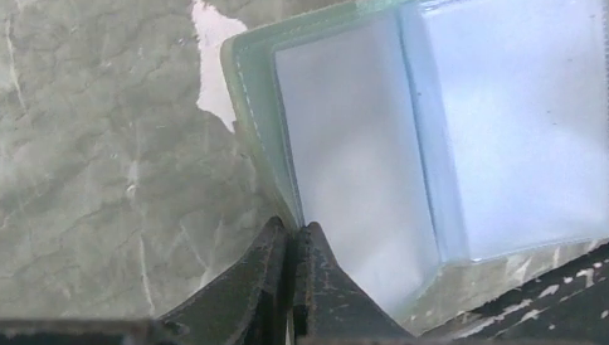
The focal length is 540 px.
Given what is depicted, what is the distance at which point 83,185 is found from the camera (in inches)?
6.16

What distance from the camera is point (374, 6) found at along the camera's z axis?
170 millimetres

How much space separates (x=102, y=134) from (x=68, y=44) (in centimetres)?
2.6

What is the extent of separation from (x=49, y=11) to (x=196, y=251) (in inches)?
3.17

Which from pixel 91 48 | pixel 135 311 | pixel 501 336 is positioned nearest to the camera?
pixel 91 48

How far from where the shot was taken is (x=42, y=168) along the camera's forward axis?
151mm

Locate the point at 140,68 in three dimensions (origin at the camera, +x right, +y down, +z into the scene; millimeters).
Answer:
(-46, -29, 154)

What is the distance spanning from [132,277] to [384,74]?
0.323 feet

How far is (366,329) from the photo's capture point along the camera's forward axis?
78mm

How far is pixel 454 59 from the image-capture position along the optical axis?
16.8 centimetres

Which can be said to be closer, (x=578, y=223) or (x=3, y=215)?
(x=3, y=215)

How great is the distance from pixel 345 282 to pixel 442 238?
101mm

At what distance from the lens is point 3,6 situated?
0.14m

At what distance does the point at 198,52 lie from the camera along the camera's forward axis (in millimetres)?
159

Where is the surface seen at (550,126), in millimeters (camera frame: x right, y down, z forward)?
(79, -15, 172)

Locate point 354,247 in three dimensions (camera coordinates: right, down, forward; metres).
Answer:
(0.015, 0.023, 0.165)

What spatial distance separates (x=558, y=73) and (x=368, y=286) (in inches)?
3.53

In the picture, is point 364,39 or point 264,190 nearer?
point 364,39

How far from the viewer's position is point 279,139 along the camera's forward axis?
140 millimetres

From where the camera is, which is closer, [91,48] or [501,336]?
[91,48]

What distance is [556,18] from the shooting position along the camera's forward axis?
0.534 feet

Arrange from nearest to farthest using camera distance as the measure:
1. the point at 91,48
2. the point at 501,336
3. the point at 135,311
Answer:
the point at 91,48 < the point at 135,311 < the point at 501,336

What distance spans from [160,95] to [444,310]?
0.452ft
